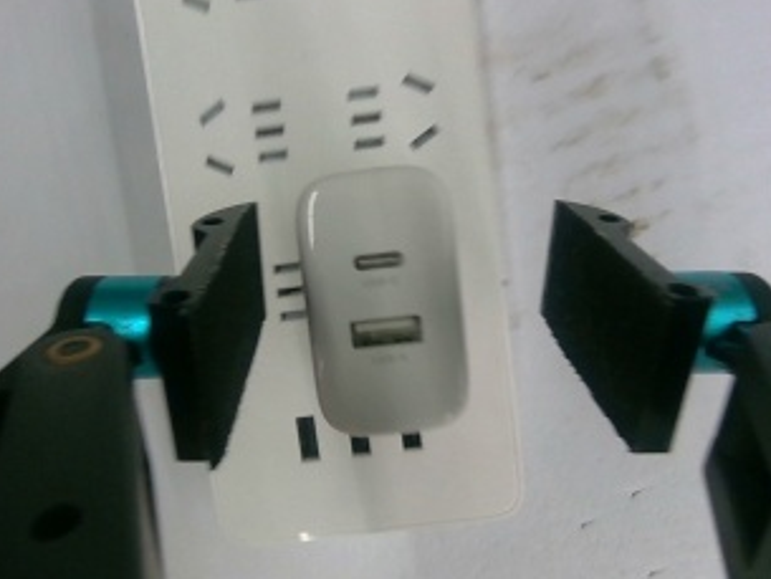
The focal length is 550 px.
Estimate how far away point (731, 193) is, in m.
0.168
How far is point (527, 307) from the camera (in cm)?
17.4
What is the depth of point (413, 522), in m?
0.150
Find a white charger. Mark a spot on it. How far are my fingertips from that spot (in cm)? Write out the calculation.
Where the fingertips would meet: pixel (404, 307), depth ≈ 11.2 cm
White charger: pixel (382, 299), depth ≈ 14.2 cm
Forward = object depth − fingertip depth = 14.2 − 11.2 = 3.0 cm
Right of the fingertips ≈ -0.3 cm
Down from the fingertips ≈ 0.0 cm
Straight-line distance = √(forward² + right² + down²) = √(3.0² + (-0.3)² + 0.0²) = 3.0 cm
